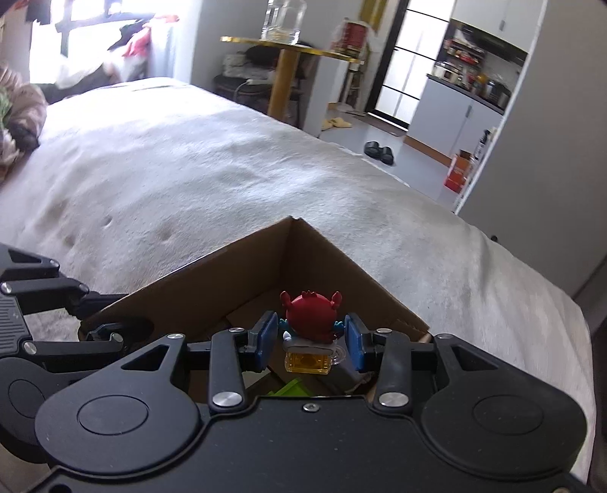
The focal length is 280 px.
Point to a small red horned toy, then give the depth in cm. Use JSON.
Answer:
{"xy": [311, 317], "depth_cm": 12.0}

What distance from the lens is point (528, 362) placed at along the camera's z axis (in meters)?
0.288

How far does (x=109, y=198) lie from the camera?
1.104 feet

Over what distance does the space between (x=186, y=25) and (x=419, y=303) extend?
5.672 feet

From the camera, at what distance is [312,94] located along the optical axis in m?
1.528

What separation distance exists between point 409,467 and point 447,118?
102.76 inches

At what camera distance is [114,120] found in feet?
1.853

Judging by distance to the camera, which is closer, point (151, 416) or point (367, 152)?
point (151, 416)

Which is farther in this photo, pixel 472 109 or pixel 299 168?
pixel 472 109

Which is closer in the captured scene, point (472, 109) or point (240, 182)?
point (240, 182)

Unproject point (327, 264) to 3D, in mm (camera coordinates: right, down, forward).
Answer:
(13, 13, 223)

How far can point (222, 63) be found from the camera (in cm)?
131.7

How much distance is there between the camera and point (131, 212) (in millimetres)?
325

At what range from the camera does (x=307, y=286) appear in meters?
0.248

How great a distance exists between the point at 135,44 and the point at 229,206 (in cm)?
214.2

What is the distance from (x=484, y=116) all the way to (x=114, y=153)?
2.483 meters

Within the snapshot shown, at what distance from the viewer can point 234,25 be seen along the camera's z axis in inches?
46.81

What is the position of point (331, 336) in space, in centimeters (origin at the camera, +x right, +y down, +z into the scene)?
(0.9, 3.9, 12.1)
